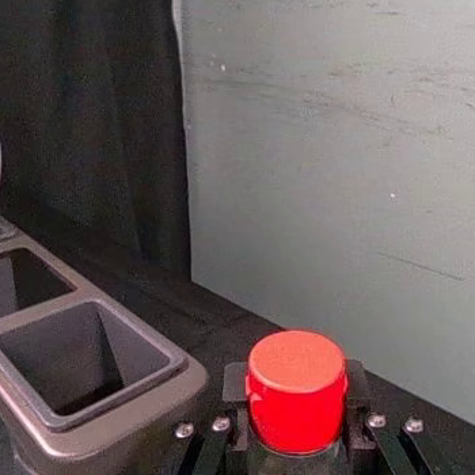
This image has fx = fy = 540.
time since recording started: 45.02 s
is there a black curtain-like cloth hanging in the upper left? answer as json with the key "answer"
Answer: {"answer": "yes"}
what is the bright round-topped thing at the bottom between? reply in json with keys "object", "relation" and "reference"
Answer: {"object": "red cap-like cylinder", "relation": "between", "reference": "the black gripper jaws"}
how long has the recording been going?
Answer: 45.02 s
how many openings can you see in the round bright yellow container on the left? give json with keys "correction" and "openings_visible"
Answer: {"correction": "the container on the left isn't round or bright yellow, it's a greyish brown one with squarish openings", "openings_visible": 2}
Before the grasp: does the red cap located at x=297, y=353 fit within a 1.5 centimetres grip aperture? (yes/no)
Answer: no
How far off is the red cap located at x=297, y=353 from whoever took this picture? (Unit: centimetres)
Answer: The distance from the camera to the red cap located at x=297, y=353 is 14.0 centimetres.
